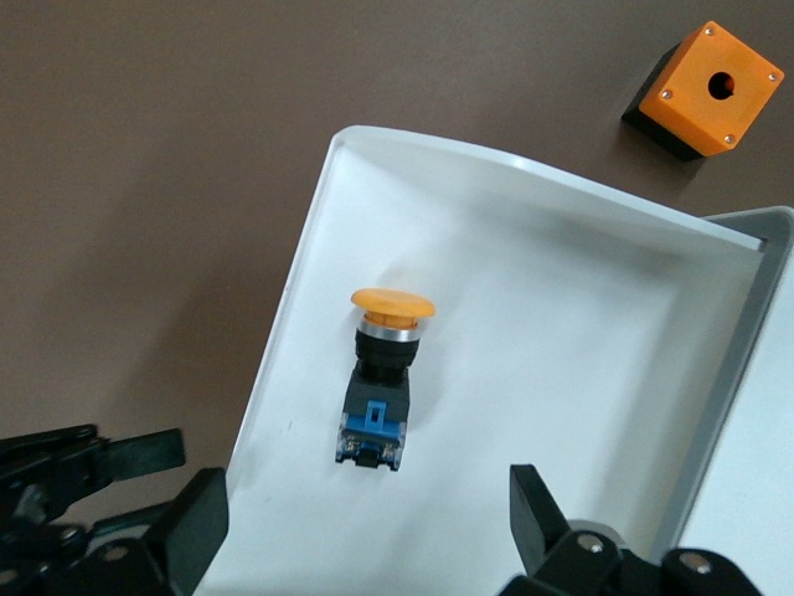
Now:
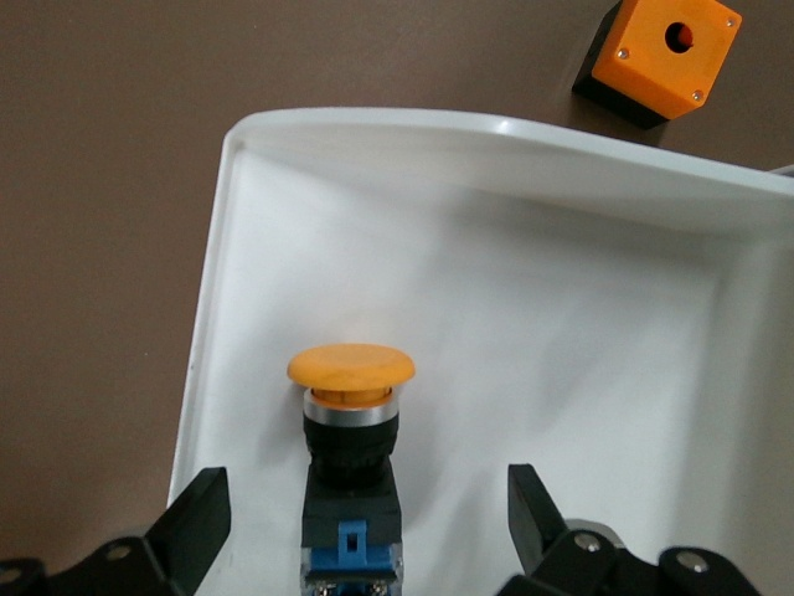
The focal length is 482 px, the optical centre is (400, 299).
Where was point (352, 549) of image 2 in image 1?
[374, 420]
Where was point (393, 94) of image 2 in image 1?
[463, 102]
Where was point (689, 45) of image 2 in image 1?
[730, 93]
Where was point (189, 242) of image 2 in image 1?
[277, 203]
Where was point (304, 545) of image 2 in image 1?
[344, 411]
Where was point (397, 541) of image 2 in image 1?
[404, 421]
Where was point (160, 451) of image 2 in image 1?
[229, 366]
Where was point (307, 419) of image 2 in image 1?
[358, 331]
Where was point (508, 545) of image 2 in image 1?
[482, 457]
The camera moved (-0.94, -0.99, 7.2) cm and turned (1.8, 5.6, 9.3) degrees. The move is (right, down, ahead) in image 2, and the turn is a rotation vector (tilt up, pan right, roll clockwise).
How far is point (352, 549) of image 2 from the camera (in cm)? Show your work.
Match in image 1: (374, 420)
Lens distortion: small
Corrected for the turn = (374, 420) rotated by (-1.8, -5.6, -9.3) degrees = (348, 444)
Disparity in y = 444 - 549 = -105 px
Pixels from centre = 444 - 299 = 145 px
Depth = (focal length · move down - pixels from centre · move ahead) / disparity = (482 · (-0.99) - 145 · 7.2) / (-105) = (-477.18 - 1044) / (-105) = -1521.18 / (-105) = 14.5 cm
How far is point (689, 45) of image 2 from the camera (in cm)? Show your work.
Match in image 1: (730, 93)
Lens distortion: small
Corrected for the turn = (730, 93) rotated by (-1.8, -5.6, -9.3) degrees = (628, 78)
Disparity in x = 628 - 689 = -61 px
Pixels from centre = 628 - 400 = 228 px
Depth = (focal length · move right - pixels from centre · move ahead) / disparity = (482 · (-0.94) - 228 · 7.2) / (-61) = (-453.08 - 1641.6) / (-61) = -2094.68 / (-61) = 34.3 cm
